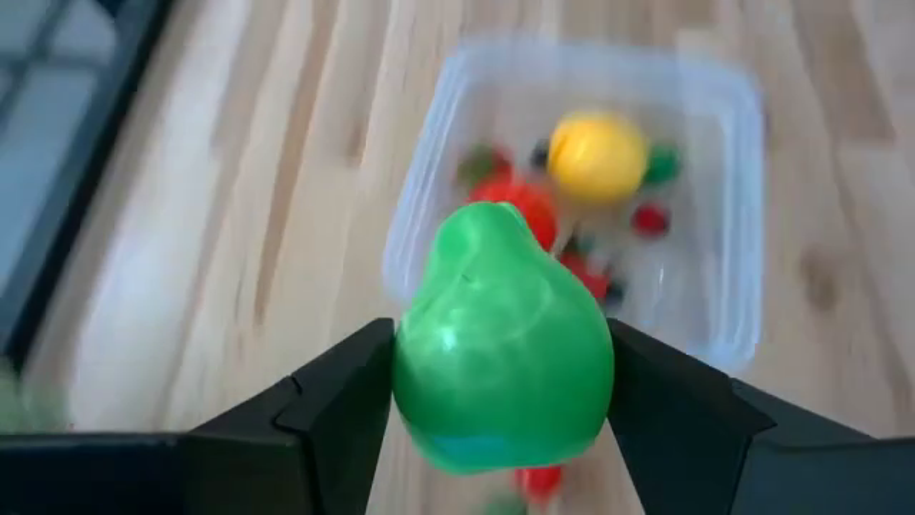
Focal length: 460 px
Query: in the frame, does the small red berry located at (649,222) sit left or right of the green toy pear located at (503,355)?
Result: right
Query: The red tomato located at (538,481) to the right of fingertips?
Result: yes
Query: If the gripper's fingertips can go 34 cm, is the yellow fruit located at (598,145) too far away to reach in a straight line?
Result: no
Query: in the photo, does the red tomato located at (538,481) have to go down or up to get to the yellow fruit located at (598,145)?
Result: up
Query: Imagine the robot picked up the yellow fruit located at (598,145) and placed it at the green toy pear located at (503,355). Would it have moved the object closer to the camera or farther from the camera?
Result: closer
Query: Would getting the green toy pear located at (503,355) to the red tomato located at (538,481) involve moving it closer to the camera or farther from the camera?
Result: farther
